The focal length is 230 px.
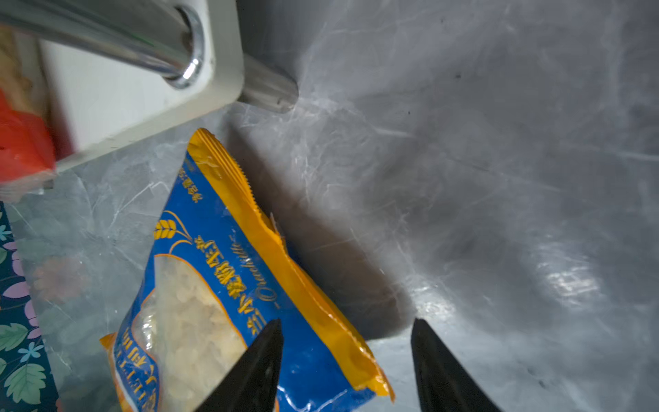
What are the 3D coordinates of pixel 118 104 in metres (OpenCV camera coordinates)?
(-0.121, -0.047, 0.123)

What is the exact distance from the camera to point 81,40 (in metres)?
0.07

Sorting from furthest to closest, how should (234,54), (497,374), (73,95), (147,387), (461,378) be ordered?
(147,387) > (73,95) > (497,374) > (234,54) > (461,378)

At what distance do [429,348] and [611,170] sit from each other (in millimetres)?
99

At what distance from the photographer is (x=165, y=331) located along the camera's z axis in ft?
0.50

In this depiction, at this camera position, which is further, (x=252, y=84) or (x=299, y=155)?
(x=299, y=155)

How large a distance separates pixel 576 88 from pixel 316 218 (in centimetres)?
13.9

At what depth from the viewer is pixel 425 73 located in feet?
0.38

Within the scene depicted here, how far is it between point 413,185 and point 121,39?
0.422ft

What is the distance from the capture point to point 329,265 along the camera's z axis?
15.3 centimetres

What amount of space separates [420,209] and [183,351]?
0.553ft

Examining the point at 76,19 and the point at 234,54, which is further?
the point at 234,54

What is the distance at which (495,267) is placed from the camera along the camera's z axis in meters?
0.11

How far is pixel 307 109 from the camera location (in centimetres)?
14.8

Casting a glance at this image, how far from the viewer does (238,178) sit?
0.470 feet

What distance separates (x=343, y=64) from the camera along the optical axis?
135 millimetres

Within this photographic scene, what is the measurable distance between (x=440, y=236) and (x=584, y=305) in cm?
6.3

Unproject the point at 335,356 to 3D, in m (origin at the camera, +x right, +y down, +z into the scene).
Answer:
(-0.005, 0.072, 0.112)

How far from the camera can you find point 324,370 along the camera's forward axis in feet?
0.37

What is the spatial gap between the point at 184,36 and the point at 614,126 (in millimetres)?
170

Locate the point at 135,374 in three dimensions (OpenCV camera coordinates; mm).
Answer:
(-171, 133, 187)

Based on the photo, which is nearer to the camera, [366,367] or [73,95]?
[366,367]

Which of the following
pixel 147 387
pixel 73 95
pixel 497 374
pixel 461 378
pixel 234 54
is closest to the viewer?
pixel 461 378
